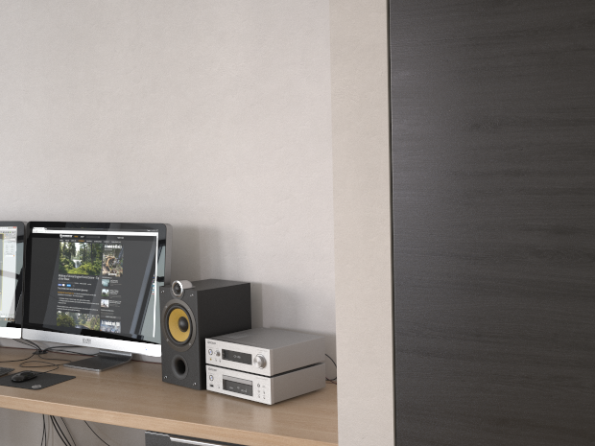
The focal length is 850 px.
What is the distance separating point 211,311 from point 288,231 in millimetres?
379

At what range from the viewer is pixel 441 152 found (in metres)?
2.02

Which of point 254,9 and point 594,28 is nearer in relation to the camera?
point 594,28

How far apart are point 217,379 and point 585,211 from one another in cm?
130

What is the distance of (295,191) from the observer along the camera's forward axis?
2871 mm

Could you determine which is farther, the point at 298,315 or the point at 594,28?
the point at 298,315

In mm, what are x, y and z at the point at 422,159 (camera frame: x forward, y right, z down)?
(2045, 298, -151)

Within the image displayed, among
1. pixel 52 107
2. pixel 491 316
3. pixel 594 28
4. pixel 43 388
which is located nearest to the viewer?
pixel 594 28

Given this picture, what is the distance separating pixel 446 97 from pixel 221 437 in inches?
43.7

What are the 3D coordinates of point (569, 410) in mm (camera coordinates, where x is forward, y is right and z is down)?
(1934, 607, 420)

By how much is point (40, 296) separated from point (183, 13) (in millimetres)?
1205

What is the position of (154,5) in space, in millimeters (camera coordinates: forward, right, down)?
(3078, -523, -794)

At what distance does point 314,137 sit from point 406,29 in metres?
0.83

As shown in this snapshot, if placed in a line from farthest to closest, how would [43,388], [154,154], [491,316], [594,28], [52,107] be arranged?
[52,107], [154,154], [43,388], [491,316], [594,28]

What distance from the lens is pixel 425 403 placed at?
208 cm

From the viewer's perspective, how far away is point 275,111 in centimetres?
288

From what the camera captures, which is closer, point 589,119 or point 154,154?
point 589,119

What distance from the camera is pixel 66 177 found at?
3.32m

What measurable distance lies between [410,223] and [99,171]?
1.57 meters

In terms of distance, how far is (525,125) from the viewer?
6.35ft

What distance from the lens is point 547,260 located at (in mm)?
1933

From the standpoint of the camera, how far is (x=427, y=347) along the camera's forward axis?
6.80 ft

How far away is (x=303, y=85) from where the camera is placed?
2.83 metres
